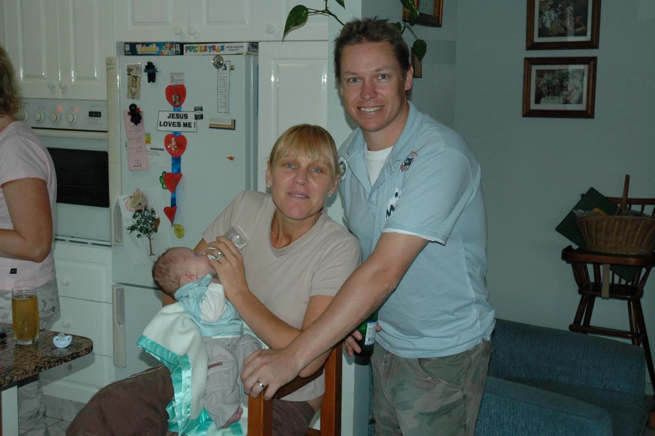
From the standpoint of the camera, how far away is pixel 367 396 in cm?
255

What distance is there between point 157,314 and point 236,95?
4.74ft

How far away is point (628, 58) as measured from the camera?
3561 mm

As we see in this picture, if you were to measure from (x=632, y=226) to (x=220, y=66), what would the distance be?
219cm

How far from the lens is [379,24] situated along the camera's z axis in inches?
63.8

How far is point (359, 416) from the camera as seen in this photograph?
2.51 metres

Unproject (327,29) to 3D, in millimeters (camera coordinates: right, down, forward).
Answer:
(-1, -804, 2715)

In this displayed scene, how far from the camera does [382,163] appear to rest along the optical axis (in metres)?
1.70

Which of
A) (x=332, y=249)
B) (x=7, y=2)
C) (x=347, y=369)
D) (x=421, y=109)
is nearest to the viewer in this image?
(x=332, y=249)

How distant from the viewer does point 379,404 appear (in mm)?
1858

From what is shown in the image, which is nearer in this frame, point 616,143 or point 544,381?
point 544,381

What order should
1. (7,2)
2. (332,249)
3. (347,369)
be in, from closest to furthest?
(332,249) → (347,369) → (7,2)

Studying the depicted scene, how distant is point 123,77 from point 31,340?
1.84 metres

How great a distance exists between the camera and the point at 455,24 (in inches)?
148

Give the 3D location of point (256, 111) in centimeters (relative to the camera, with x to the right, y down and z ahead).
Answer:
(-33, -49, 293)

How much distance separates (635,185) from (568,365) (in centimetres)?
147

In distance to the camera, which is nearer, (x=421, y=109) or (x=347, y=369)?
(x=347, y=369)

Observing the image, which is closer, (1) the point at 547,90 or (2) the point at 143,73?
(2) the point at 143,73

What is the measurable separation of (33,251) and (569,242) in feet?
9.81

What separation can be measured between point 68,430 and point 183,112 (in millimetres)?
1808

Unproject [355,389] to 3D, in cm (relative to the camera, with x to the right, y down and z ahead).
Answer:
(11, 66, 245)

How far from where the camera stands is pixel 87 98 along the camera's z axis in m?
3.37

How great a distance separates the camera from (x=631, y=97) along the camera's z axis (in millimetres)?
3576
